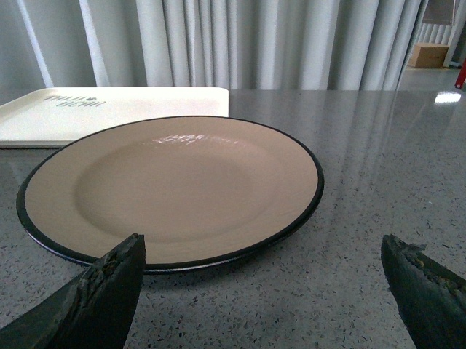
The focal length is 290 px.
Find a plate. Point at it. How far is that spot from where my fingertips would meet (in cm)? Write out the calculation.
Where the fingertips would meet: at (255, 243), depth ≈ 10.0 cm
Plate: at (214, 189), depth ≈ 26.6 cm
Ahead = object depth − fingertip depth = 26.6 − 10.0 = 16.6 cm
Right of the fingertips ≈ -2.5 cm
Down from the fingertips ≈ -1.2 cm
Straight-line distance = √(ahead² + right² + down²) = √(16.6² + (-2.5)² + (-1.2)²) = 16.8 cm
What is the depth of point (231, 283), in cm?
19.1
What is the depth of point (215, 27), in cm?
57.5
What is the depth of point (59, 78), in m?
0.641
